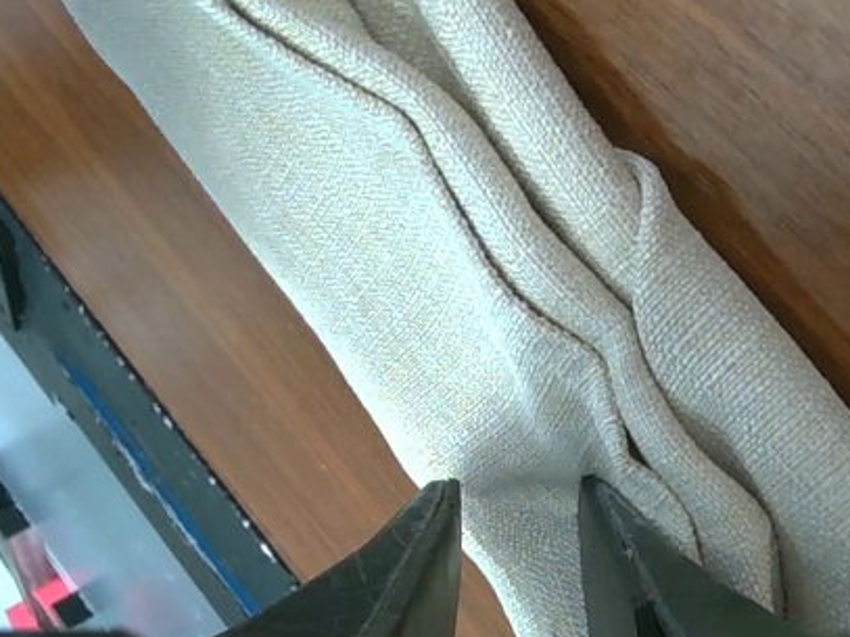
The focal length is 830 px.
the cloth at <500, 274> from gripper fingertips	4.5 cm
